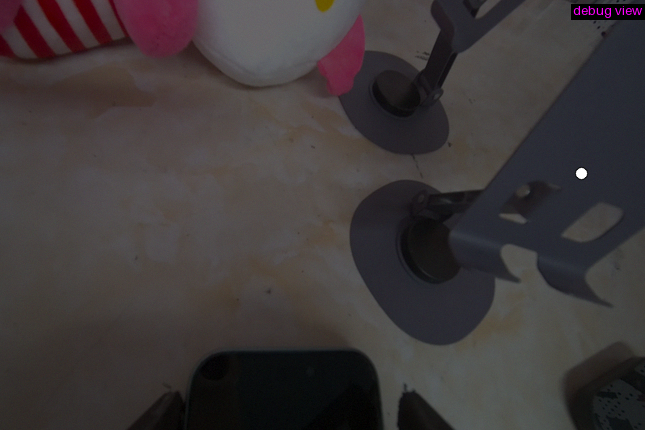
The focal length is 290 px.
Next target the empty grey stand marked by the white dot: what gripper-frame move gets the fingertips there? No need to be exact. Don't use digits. right: nine centimetres, up: seven centimetres, forward: two centimetres
